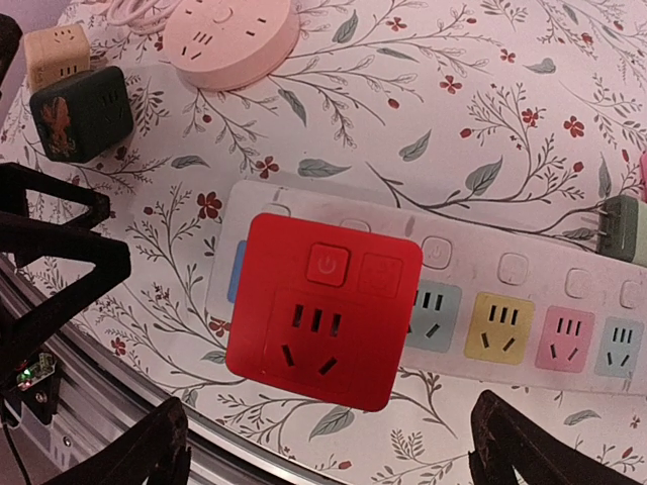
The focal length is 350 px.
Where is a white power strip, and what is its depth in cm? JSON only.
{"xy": [505, 303], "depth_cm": 15.6}
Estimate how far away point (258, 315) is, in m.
0.113
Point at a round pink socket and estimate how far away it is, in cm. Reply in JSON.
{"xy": [230, 34], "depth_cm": 19.8}
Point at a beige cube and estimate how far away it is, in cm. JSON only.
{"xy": [56, 51], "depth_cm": 19.5}
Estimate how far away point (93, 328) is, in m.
0.225
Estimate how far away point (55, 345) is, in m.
0.231
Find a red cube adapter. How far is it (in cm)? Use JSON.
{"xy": [324, 308], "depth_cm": 11.0}
